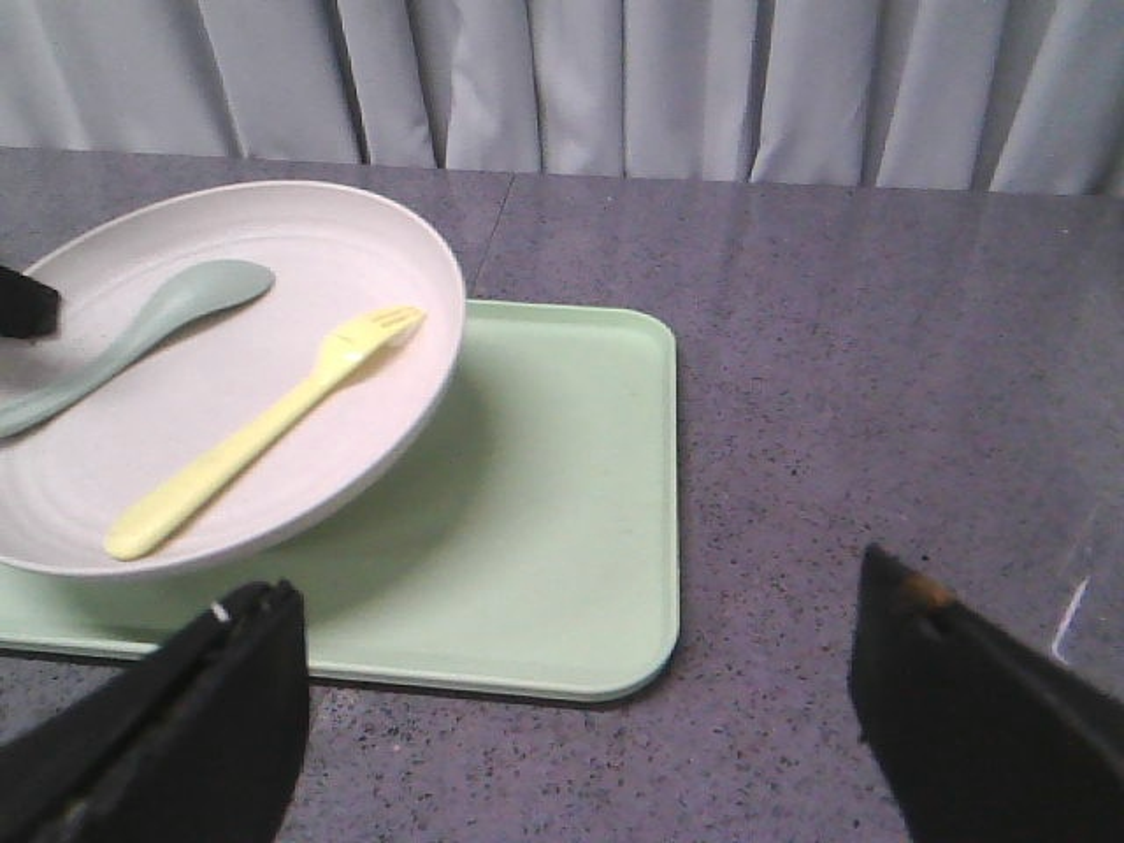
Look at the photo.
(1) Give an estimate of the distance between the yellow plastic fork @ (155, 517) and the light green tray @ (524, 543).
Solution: about 150mm
